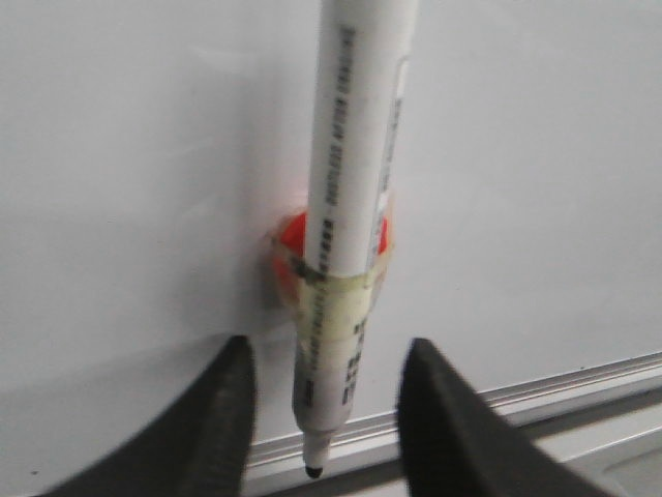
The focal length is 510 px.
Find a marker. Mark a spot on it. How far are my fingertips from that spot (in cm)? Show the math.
Where the fingertips would meet: at (329, 372), depth ≈ 11.6 cm
Marker: at (364, 33), depth ≈ 9.0 cm
Forward = object depth - fingertip depth = 9.0 - 11.6 = -2.6 cm
Right of the fingertips ≈ 0.6 cm
Down from the fingertips ≈ -6.7 cm
Total distance = √(forward² + right² + down²) = √((-2.6)² + 0.6² + (-6.7)²) = 7.2 cm
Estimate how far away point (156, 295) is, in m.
0.139
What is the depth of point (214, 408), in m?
0.081
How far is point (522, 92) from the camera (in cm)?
14.9
